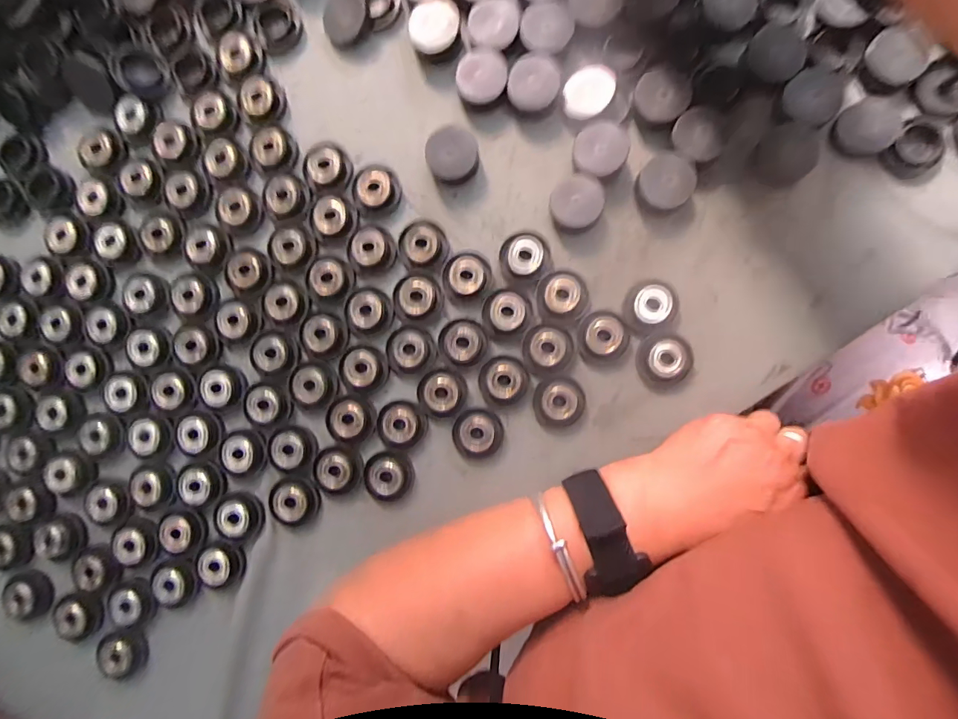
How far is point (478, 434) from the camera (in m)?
0.28
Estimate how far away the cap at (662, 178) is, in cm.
27.0
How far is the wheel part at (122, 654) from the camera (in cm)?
29.4
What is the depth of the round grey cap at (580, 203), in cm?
27.7
